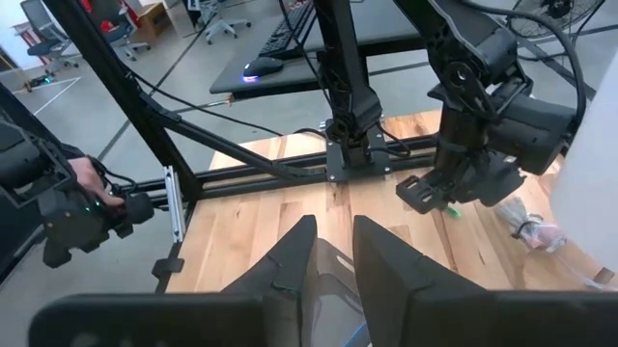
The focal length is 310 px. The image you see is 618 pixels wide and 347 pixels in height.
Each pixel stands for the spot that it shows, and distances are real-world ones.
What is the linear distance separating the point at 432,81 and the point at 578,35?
1193 millimetres

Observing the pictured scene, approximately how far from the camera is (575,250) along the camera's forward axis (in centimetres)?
39.6

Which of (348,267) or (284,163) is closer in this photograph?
(348,267)

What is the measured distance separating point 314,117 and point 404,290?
2325 mm

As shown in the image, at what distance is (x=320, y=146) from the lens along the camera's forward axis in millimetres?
729

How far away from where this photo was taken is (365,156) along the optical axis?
608 millimetres

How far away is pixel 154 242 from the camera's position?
1800 mm

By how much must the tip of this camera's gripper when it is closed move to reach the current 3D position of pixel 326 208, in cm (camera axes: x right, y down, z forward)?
(3.0, 4.4, 48.7)

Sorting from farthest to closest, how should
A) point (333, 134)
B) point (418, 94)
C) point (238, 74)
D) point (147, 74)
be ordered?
point (147, 74)
point (418, 94)
point (238, 74)
point (333, 134)

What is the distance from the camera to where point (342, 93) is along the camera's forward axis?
508 millimetres

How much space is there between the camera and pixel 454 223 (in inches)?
20.15

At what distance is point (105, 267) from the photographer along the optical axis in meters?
1.746

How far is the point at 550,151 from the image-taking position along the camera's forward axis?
324 mm

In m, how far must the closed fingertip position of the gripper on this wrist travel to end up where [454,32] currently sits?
0.310

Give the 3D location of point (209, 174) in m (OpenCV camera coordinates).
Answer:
(-0.224, -0.003, 0.724)

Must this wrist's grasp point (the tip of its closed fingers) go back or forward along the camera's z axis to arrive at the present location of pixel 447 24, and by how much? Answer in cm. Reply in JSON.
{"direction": "forward", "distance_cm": 21.8}

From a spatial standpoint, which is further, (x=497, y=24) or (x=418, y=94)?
(x=418, y=94)

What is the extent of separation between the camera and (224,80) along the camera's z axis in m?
0.975

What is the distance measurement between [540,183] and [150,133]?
2.276 feet

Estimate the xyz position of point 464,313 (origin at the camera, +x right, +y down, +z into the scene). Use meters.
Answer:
(0.024, 0.021, 0.047)

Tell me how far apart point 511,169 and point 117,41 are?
217.77 inches

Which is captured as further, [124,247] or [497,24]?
[124,247]

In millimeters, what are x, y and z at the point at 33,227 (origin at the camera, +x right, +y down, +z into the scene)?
(-1801, 343, 2045)

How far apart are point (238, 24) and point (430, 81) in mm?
3142

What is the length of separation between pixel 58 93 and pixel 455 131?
5.320m

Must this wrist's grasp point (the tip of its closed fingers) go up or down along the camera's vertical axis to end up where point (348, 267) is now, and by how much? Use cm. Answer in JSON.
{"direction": "down", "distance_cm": 11.2}

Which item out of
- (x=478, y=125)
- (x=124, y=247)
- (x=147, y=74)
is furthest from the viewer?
(x=147, y=74)
